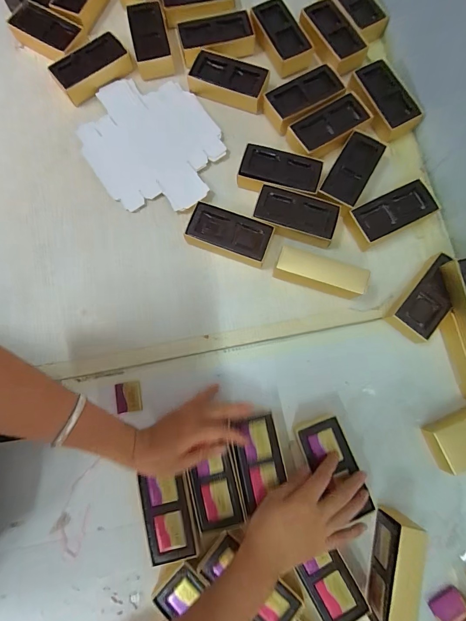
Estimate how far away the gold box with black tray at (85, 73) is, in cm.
49.9
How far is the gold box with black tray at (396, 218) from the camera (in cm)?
44.9
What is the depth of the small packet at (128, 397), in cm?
42.3
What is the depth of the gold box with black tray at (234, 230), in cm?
45.0
